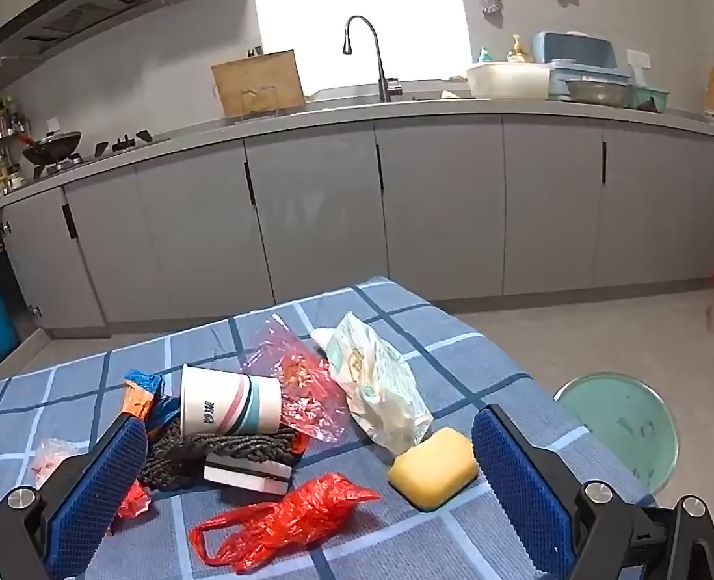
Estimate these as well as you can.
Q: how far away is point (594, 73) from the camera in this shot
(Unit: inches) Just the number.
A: 47.0
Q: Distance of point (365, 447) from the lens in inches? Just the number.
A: 14.4
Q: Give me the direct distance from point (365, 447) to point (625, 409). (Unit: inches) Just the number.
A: 17.9
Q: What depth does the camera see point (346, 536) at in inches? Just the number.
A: 10.8
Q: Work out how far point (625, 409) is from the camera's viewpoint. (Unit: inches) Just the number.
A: 20.4
